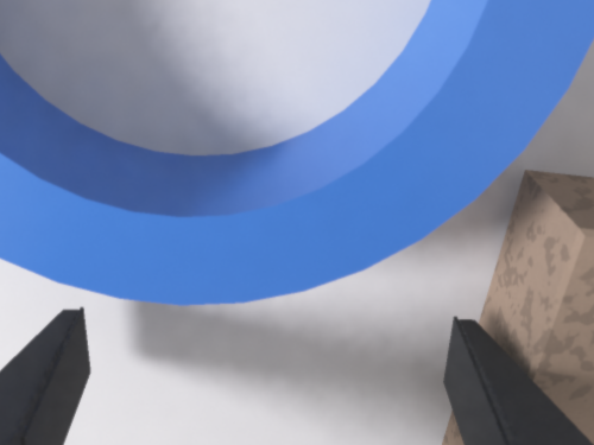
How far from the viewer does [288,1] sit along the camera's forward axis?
108 mm

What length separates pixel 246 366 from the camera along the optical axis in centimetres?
13.8

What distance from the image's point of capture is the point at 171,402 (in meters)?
0.141

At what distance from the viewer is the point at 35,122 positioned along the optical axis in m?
0.104

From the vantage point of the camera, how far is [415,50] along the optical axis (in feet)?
0.349

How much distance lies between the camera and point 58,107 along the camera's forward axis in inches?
4.44

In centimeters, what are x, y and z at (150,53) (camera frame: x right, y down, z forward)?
(-2.3, -2.7, 11.0)

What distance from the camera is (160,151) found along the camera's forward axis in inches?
4.62

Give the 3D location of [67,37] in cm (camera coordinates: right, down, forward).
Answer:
(-3.6, -2.9, 10.8)

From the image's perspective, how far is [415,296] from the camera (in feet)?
0.435

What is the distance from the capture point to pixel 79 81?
11.1 centimetres
